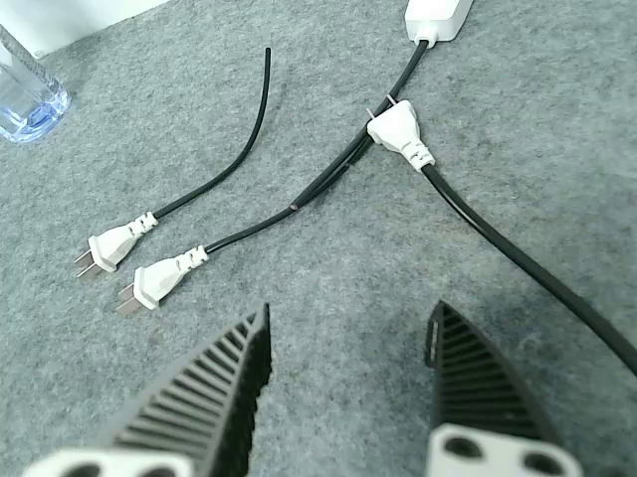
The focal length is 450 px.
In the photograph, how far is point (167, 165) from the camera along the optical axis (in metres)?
0.279

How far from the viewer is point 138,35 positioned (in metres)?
0.373

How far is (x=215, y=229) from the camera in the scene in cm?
24.0

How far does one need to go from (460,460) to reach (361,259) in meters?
0.129

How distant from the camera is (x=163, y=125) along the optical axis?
30.0 centimetres

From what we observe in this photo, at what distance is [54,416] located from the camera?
213 mm

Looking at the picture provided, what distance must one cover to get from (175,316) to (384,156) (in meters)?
0.130

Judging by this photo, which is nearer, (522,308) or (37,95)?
(522,308)

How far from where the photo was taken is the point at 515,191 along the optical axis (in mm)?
194

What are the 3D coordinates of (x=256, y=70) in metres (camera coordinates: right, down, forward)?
(-0.040, -0.113, 0.298)

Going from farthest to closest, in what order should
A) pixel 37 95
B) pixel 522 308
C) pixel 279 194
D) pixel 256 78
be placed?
pixel 37 95 → pixel 256 78 → pixel 279 194 → pixel 522 308

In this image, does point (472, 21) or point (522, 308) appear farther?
point (472, 21)

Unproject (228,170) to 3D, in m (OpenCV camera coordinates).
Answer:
(-0.050, -0.040, 0.256)

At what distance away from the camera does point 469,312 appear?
0.175 metres

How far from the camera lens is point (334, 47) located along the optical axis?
284mm

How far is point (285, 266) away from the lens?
0.213 meters

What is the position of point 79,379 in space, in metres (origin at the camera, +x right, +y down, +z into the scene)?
(-0.115, 0.067, 0.219)

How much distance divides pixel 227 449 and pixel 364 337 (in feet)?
0.359

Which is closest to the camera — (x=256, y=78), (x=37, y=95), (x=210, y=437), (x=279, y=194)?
(x=210, y=437)

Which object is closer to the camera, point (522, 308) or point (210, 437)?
point (210, 437)

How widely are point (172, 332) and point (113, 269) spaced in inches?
2.31

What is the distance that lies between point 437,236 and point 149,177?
180mm

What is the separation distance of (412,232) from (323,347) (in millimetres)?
64
